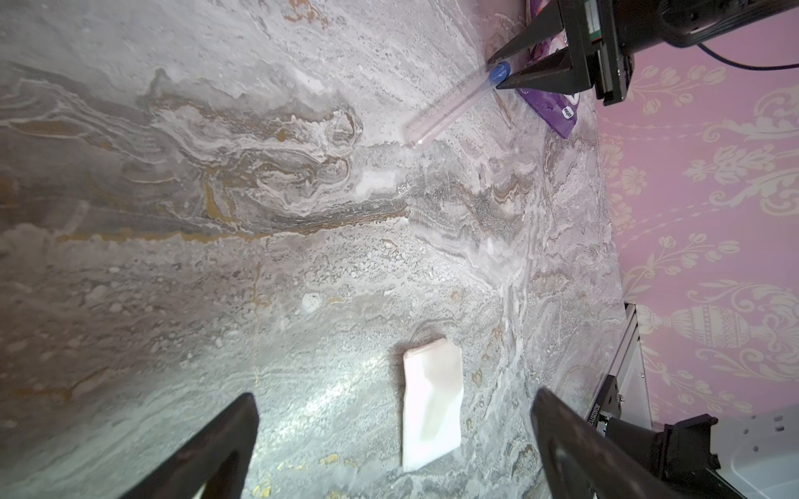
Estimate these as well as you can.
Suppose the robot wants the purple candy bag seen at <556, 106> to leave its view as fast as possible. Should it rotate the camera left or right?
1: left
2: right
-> 1
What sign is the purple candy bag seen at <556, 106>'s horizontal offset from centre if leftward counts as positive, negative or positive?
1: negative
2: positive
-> 1
